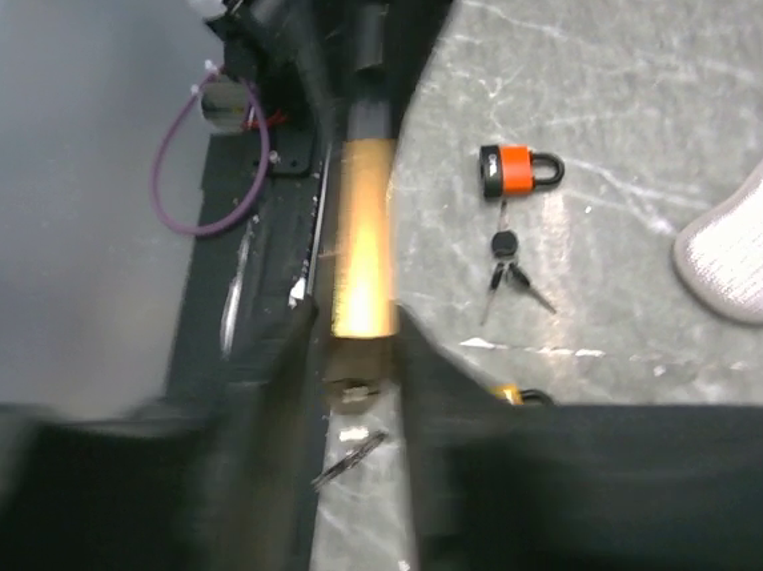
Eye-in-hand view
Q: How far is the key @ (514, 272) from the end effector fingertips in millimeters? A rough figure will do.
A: 320 millimeters
